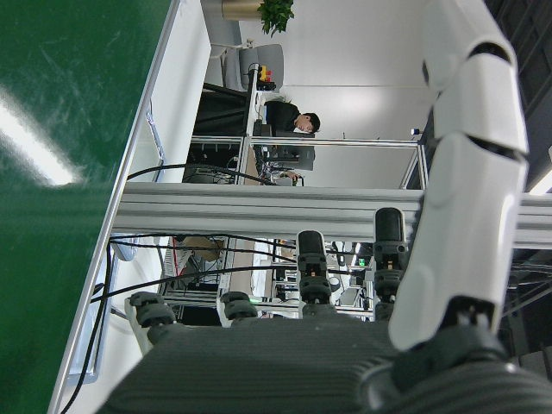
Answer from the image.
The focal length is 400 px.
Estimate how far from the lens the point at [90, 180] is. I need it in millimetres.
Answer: 301 millimetres
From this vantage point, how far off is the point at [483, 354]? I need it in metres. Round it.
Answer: 0.08 metres
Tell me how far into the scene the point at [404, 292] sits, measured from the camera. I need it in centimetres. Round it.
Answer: 10 centimetres
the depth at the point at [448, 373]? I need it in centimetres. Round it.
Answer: 8 centimetres
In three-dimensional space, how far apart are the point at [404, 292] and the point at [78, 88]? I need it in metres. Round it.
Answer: 0.27 metres
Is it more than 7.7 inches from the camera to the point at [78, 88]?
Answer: Yes
